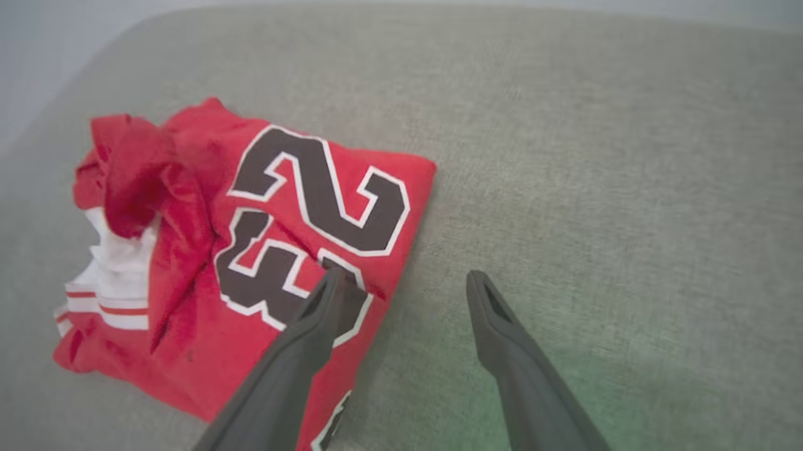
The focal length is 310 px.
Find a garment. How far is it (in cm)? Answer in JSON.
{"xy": [229, 202], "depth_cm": 13.0}
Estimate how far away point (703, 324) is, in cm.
11.9
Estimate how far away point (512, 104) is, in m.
0.183
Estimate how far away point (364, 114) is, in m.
0.202
